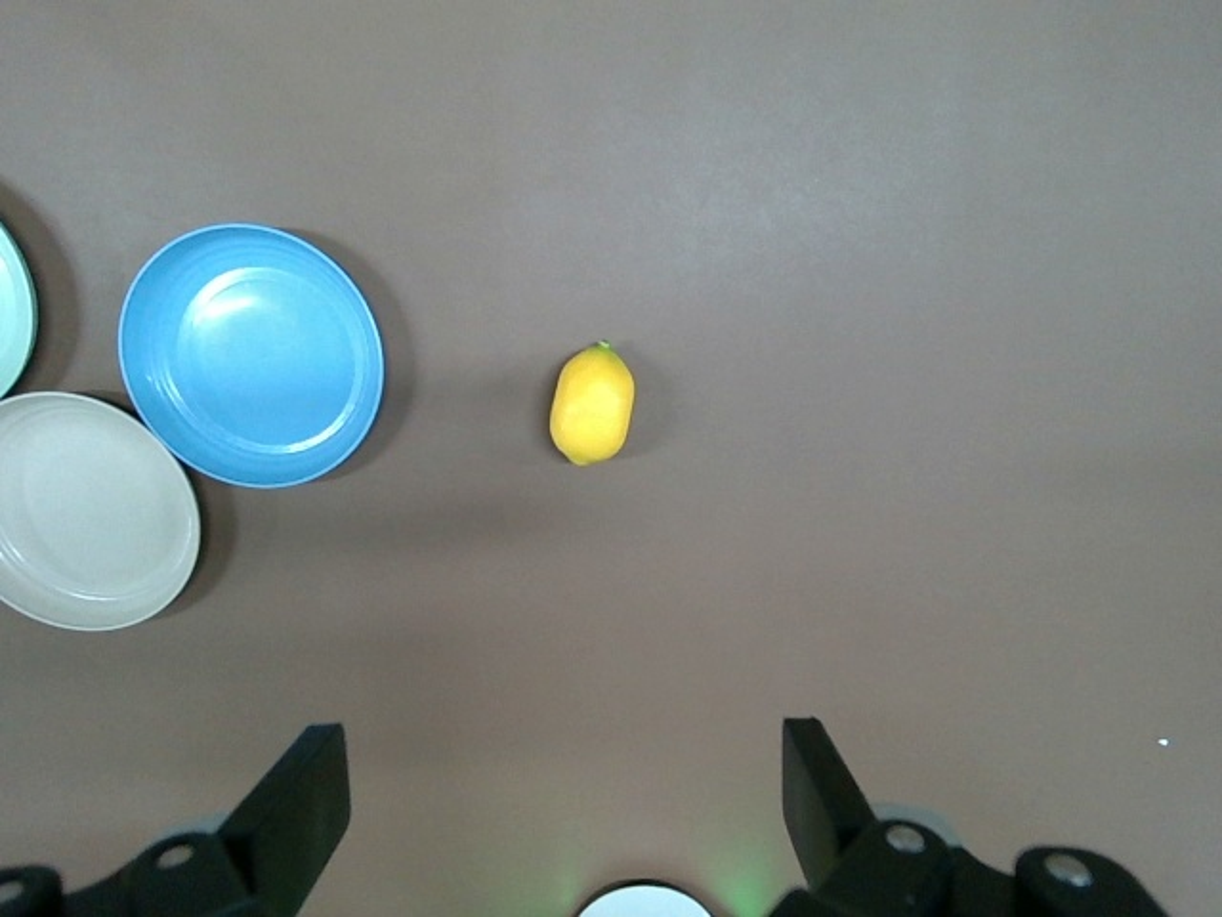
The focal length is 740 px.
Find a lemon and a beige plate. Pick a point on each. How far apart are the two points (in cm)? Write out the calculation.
Lemon: at (594, 405), depth: about 50.6 cm
Beige plate: at (86, 511), depth: about 58.9 cm
Offset across the image: about 41.9 cm
Depth offset = 58.9 - 50.6 = 8.3 cm
Distance = sqrt(offset across the image^2 + depth offset^2) = sqrt(41.9^2 + 8.3^2) = 42.7 cm
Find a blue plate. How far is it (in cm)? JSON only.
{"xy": [251, 354], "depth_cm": 56.3}
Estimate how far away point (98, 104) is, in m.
0.529
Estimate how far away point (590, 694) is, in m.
0.638
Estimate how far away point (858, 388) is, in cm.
57.5
